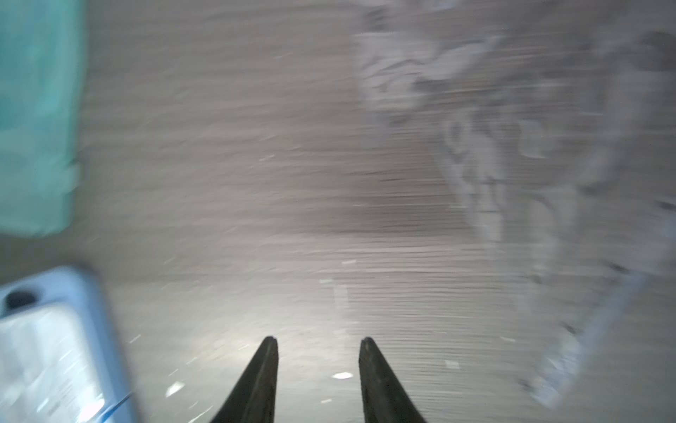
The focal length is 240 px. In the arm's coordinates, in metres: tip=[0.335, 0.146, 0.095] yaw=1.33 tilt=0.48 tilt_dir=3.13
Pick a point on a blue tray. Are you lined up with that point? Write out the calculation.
Blue tray: at (55, 94)
Going straight down, the gripper lands at: (341, 286)
Offset right in the image: about -0.232 m
Offset up in the image: about 0.139 m
Image right, in the arm's axes = (cos(yaw), sin(yaw)) = (cos(1.33), sin(1.33)) = (0.238, 0.971)
Image up, in the arm's axes = (-sin(yaw), cos(yaw)) = (-0.971, 0.238)
Move = offset right * image right + offset up * image up = -0.232 * (0.238, 0.971) + 0.139 * (-0.971, 0.238) = (-0.190, -0.192) m
New position = tip + move = (0.335, 0.146) + (-0.190, -0.192) = (0.145, -0.046) m
Distance to move = sqrt((-0.190)^2 + (-0.192)^2) = 0.270 m
Lined up (within 0.02 m)? 0.270 >= 0.02, so no
